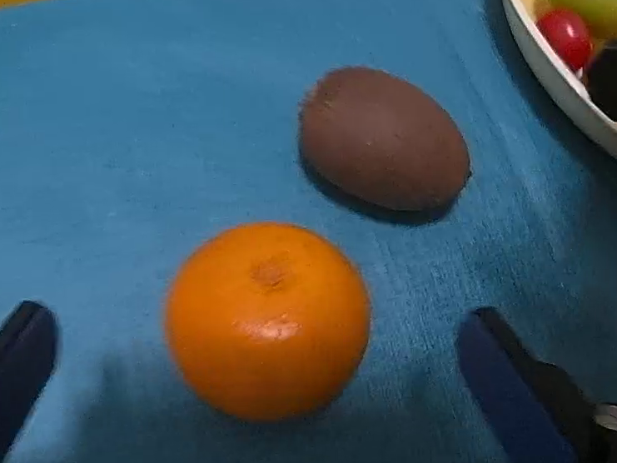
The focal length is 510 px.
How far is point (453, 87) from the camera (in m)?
0.223
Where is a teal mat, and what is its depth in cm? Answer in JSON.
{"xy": [130, 121], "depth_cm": 20.4}
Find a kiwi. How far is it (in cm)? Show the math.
Location: (383, 139)
Opposite edges: (300, 104), (464, 186)
Size in the image = sqrt((464 - 300)**2 + (186 - 104)**2) = 183 px
Real size ~ 6.5 cm
Depth = focal length * real size / size in the image = 510 * 6.5 / 183 = 18.1 cm
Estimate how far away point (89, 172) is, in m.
0.191
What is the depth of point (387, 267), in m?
0.180
